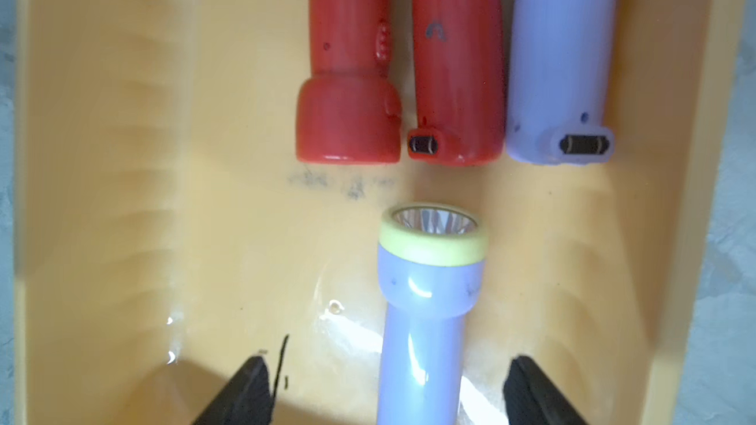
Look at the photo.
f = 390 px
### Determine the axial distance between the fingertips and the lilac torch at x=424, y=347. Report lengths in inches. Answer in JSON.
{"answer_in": 1.8}

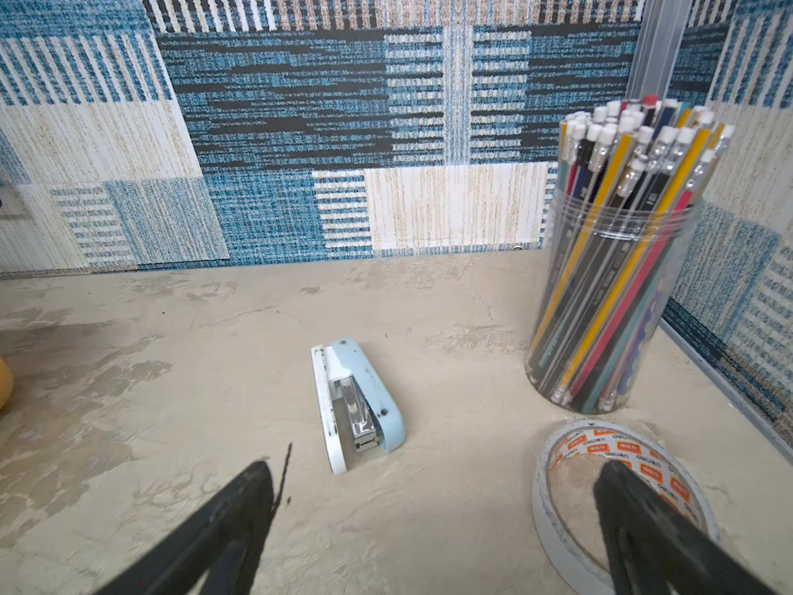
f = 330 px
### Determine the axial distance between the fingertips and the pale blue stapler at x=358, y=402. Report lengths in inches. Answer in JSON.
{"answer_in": 4.7}

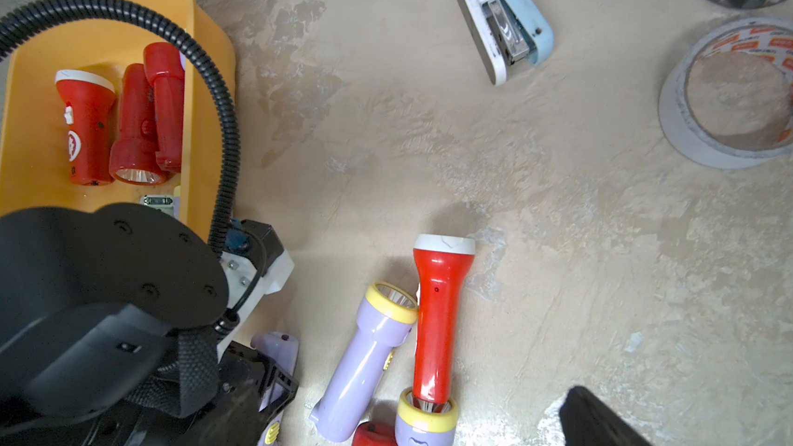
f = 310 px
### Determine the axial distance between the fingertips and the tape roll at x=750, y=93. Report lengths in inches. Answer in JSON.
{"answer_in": 7.4}

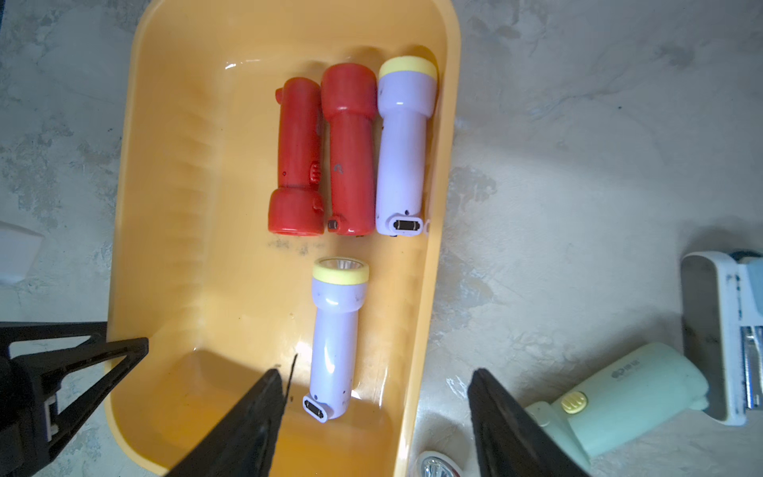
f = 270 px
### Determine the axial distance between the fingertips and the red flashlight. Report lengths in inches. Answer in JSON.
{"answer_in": 6.2}

